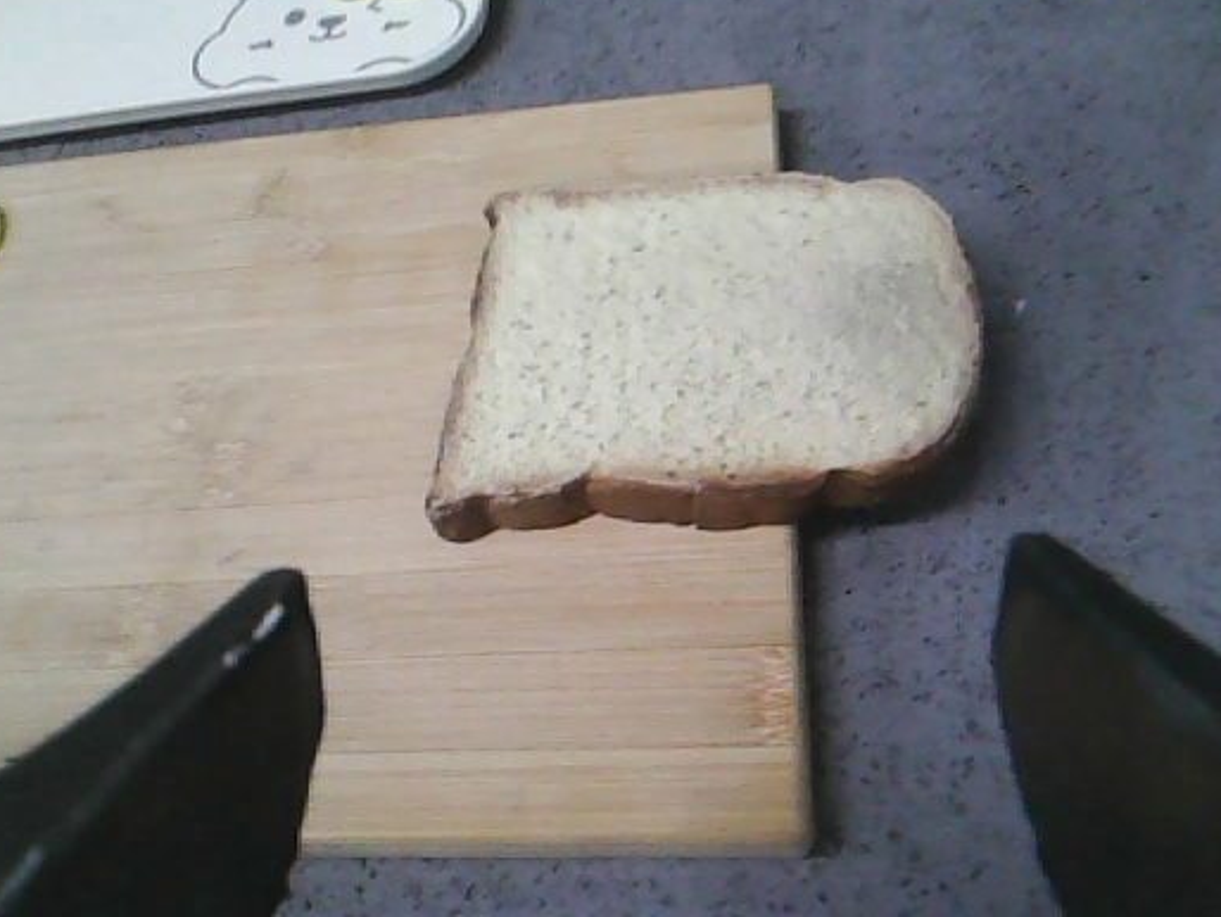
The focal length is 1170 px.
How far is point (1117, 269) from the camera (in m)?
0.337
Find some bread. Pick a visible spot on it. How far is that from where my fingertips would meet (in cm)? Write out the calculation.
Where the fingertips would meet: pixel (673, 640), depth ≈ 11.7 cm
Bread: pixel (732, 352), depth ≈ 30.2 cm
Forward = object depth - fingertip depth = 30.2 - 11.7 = 18.5 cm
Right of the fingertips ≈ 2.0 cm
Down from the fingertips ≈ -2.3 cm
Total distance = sqrt(forward^2 + right^2 + down^2) = sqrt(18.5^2 + 2.0^2 + (-2.3)^2) = 18.7 cm
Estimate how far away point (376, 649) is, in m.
0.288
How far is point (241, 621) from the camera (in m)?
0.100
